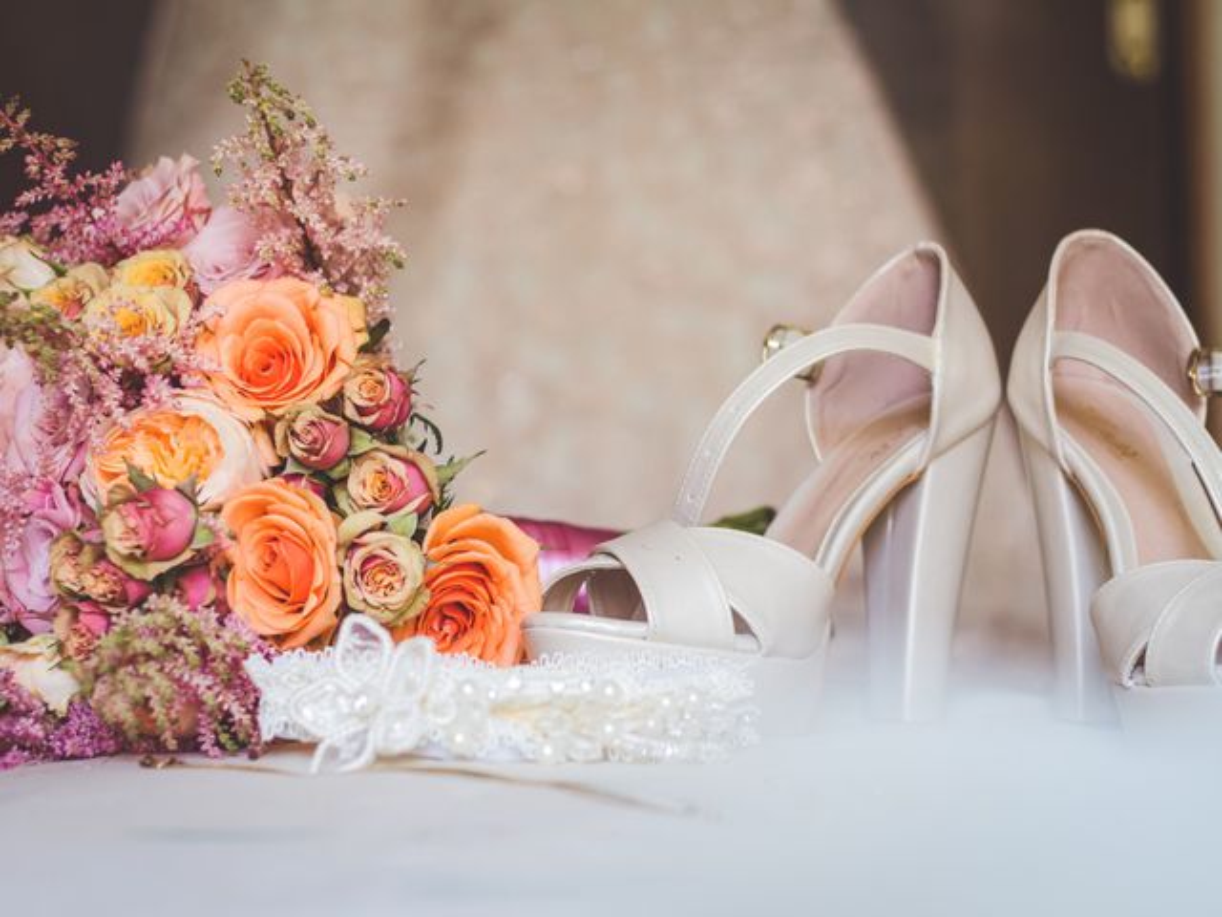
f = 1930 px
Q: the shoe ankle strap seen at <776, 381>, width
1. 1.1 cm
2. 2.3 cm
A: 1. 1.1 cm
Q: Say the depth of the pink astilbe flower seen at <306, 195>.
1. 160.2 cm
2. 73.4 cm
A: 2. 73.4 cm
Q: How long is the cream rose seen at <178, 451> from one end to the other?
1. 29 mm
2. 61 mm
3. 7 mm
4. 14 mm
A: 2. 61 mm
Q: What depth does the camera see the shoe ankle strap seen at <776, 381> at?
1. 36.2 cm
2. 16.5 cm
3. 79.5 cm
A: 3. 79.5 cm
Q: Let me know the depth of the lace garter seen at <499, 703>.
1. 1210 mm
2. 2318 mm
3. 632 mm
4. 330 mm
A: 3. 632 mm
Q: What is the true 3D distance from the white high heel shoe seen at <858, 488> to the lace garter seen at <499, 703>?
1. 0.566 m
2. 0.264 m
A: 2. 0.264 m
